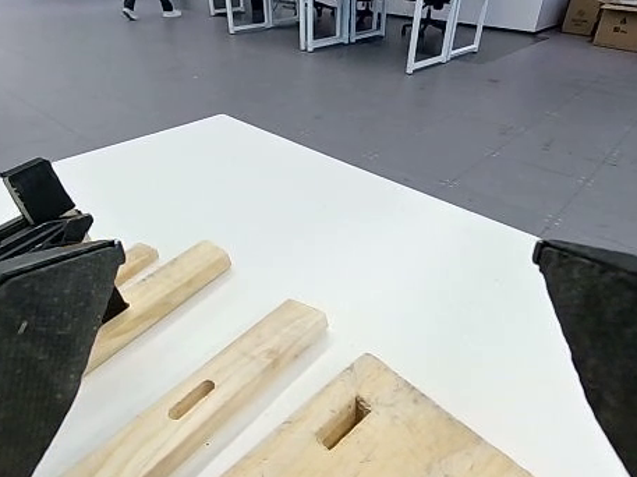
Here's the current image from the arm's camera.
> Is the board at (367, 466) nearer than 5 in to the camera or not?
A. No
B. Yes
A
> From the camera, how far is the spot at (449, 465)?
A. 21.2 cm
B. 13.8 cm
A
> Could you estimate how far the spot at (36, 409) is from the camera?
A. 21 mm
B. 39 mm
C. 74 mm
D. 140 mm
C
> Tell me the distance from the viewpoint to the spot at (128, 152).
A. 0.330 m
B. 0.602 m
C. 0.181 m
B
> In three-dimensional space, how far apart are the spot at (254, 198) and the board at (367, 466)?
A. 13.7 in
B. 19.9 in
A
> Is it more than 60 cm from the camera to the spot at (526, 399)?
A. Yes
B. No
B
